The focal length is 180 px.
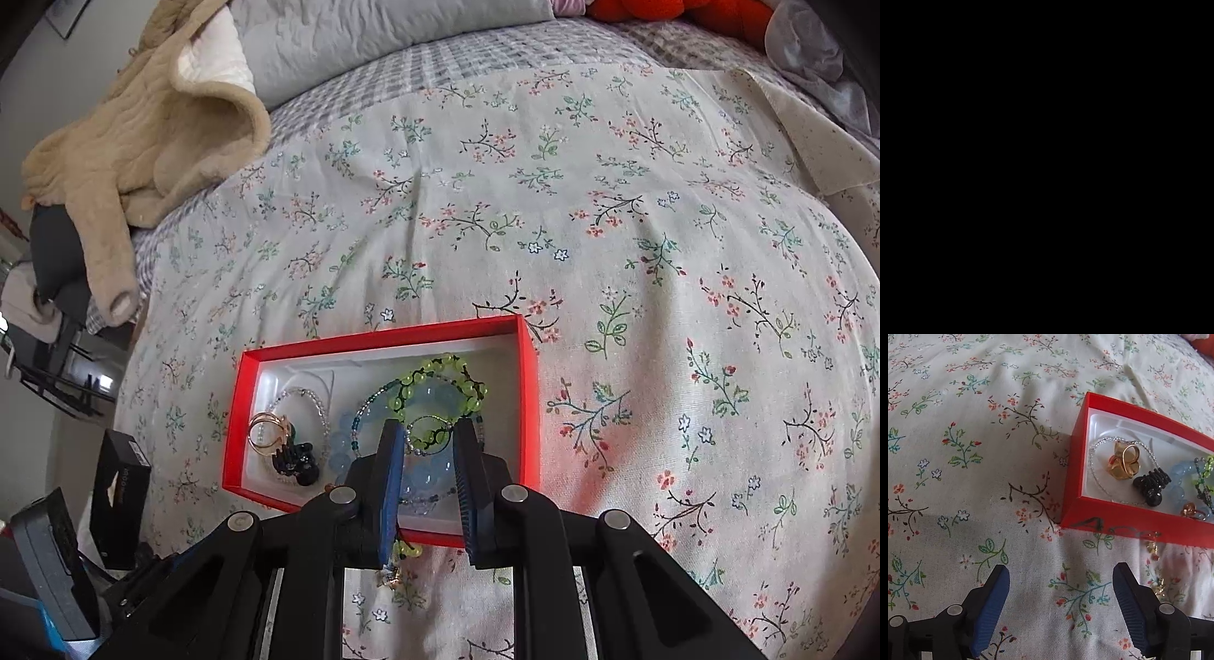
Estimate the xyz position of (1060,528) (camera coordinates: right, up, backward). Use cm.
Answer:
(0.7, -2.4, -15.9)

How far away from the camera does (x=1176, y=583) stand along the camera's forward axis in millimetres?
155

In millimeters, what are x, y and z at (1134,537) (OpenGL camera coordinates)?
(70, -34, -166)

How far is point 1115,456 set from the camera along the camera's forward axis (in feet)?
0.432

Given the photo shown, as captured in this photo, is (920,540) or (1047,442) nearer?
(920,540)

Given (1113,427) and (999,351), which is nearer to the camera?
(1113,427)

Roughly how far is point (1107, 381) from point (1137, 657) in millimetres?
320

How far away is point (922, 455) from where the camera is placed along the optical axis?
6.17 inches

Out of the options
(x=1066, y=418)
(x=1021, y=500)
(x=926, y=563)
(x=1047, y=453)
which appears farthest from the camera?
(x=1066, y=418)

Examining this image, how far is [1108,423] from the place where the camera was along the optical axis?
0.537ft

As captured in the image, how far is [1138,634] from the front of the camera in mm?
66

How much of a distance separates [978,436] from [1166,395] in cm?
29.2

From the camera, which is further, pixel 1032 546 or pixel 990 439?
pixel 990 439

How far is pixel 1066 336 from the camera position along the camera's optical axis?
288 millimetres

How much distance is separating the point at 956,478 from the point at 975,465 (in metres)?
0.019

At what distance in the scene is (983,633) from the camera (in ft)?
0.219

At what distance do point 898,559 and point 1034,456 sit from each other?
13.6 cm

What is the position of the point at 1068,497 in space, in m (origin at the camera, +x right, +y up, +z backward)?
(0.012, 0.000, -0.141)

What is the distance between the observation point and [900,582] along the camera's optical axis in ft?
0.371

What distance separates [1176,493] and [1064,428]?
0.118 m

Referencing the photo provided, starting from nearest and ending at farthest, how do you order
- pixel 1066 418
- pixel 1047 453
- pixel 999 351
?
pixel 1047 453
pixel 1066 418
pixel 999 351

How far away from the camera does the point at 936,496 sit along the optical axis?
145mm

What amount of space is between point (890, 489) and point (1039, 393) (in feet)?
0.568
